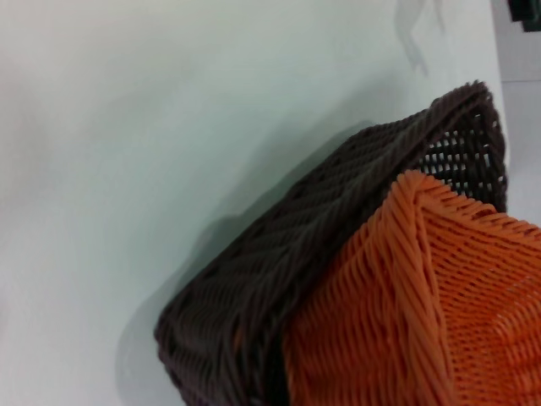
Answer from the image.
Relative to the camera, the surface at x=45, y=144 sits at a depth of 224 mm.
The surface at x=66, y=62 and the surface at x=113, y=258 sit about 95 mm from each other.
The scene depth at the surface at x=66, y=62 is 225 mm.
Judging by eye, the surface at x=113, y=258 is 258 mm from the camera.
Of the two, the surface at x=58, y=212 and the surface at x=281, y=173, the farther is the surface at x=281, y=173.
The range from the camera to the surface at x=24, y=335 is 228 mm.
The surface at x=107, y=282 is at a depth of 257 mm.
The surface at x=58, y=212 lies at a distance from the surface at x=107, y=282 of about 45 mm.
